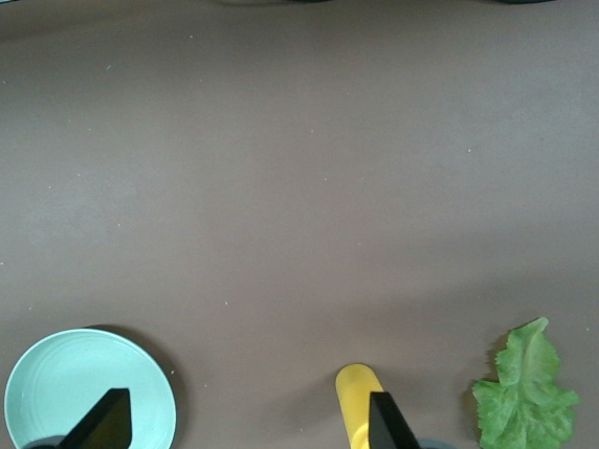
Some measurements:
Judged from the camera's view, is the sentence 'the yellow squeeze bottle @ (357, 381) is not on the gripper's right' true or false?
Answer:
false
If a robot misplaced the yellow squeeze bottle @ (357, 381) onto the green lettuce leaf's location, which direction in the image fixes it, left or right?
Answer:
left
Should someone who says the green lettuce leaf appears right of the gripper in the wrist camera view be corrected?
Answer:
no
